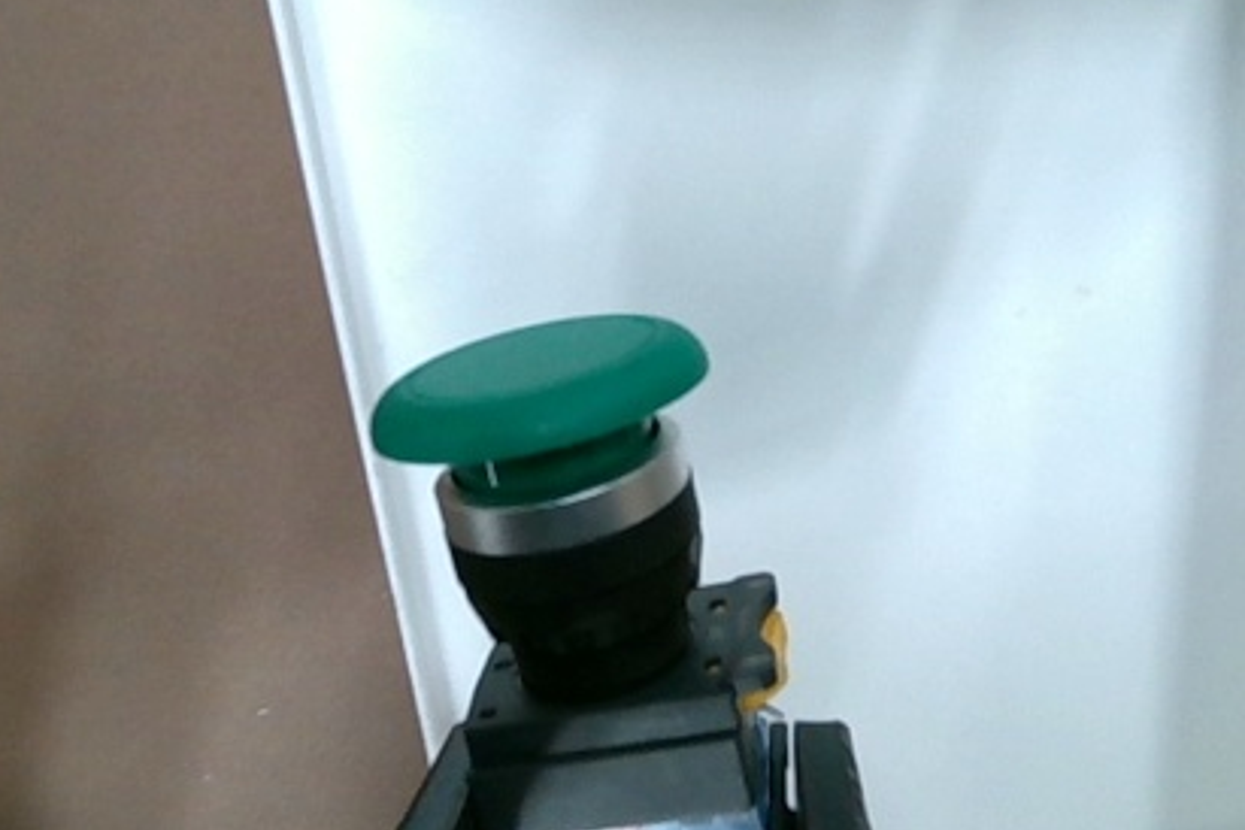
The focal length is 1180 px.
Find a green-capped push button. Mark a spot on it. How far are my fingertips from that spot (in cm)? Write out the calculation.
Where the fingertips would meet: at (647, 783), depth ≈ 16.4 cm
Green-capped push button: at (540, 413), depth ≈ 12.6 cm
Ahead = object depth - fingertip depth = 12.6 - 16.4 = -3.8 cm
Right of the fingertips ≈ -0.9 cm
Down from the fingertips ≈ -5.4 cm
Distance = √(ahead² + right² + down²) = √((-3.8)² + (-0.9)² + (-5.4)²) = 6.7 cm
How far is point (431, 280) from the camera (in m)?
0.240
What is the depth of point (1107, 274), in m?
0.261
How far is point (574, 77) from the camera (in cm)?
23.1
